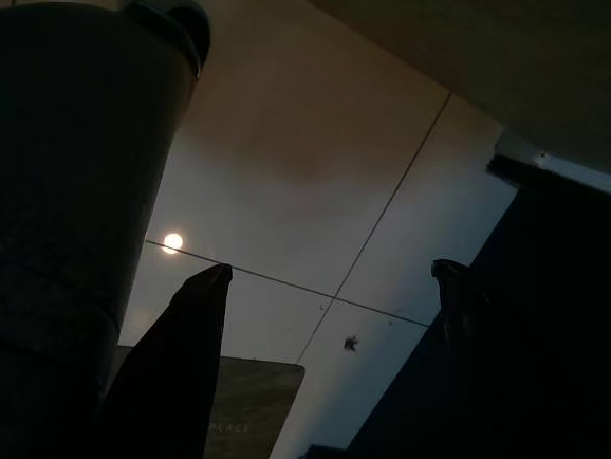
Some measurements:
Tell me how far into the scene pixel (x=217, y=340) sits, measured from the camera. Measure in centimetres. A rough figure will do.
10 centimetres
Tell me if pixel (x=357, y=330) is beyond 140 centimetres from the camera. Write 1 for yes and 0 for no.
0
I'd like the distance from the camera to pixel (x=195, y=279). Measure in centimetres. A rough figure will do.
10 centimetres
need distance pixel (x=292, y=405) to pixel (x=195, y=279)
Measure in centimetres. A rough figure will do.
91 centimetres
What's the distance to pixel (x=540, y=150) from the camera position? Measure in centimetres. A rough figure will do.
70 centimetres
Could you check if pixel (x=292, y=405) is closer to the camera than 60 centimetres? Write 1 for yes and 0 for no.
0
